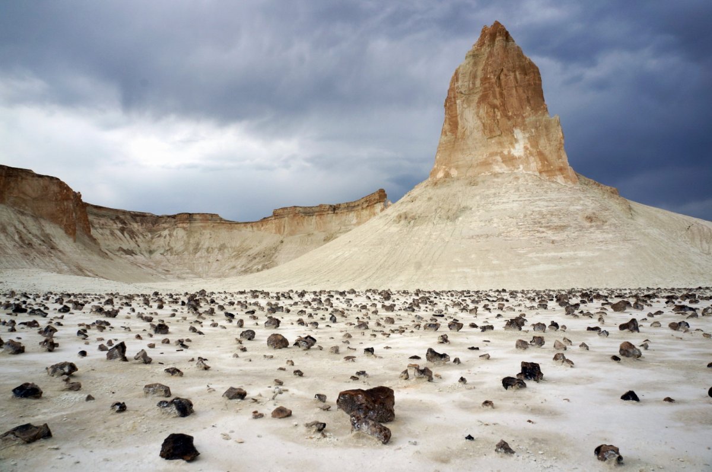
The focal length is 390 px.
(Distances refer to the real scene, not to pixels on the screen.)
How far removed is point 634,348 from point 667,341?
1697 mm

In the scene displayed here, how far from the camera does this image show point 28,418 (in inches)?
109

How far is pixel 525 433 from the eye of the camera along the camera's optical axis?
2688 mm

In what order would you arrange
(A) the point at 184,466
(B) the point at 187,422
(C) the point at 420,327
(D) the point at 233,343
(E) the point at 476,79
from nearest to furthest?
(A) the point at 184,466 → (B) the point at 187,422 → (D) the point at 233,343 → (C) the point at 420,327 → (E) the point at 476,79

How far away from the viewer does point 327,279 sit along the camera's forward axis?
31.8 meters

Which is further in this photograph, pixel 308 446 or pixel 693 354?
pixel 693 354

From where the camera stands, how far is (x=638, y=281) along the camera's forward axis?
26672mm

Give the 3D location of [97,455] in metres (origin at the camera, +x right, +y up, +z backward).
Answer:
(-1.54, -1.30, -2.32)

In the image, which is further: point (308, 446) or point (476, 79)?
point (476, 79)

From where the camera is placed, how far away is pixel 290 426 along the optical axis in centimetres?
282

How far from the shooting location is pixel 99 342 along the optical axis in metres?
5.49

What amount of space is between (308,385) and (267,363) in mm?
1113

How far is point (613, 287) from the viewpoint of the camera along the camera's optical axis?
83.3 feet

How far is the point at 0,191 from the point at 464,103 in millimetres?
57216

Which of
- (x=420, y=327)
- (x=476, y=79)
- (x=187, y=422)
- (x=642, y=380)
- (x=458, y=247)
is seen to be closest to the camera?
(x=187, y=422)

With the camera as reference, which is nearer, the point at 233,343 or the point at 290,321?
the point at 233,343

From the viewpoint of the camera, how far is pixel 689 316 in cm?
797

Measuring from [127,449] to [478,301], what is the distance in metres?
12.2

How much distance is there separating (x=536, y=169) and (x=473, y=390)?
42897mm

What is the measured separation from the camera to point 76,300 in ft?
40.2

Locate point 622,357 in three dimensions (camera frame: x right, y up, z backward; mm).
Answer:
(3153, -1435, -4637)

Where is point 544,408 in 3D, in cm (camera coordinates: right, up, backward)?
(151, -138, -313)

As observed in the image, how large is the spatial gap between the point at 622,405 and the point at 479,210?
3692 cm
